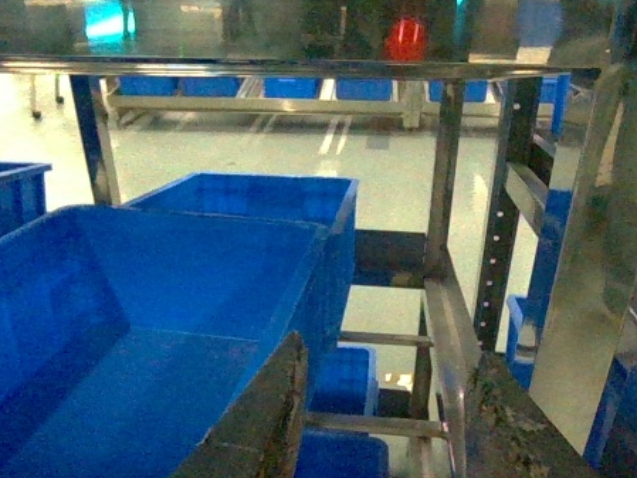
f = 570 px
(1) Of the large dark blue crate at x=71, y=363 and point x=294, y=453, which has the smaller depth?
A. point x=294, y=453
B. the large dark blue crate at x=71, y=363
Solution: A
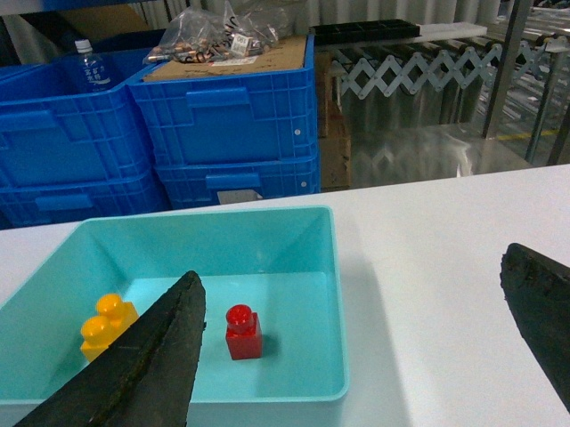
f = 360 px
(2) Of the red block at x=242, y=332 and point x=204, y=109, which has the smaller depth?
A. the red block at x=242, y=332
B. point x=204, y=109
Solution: A
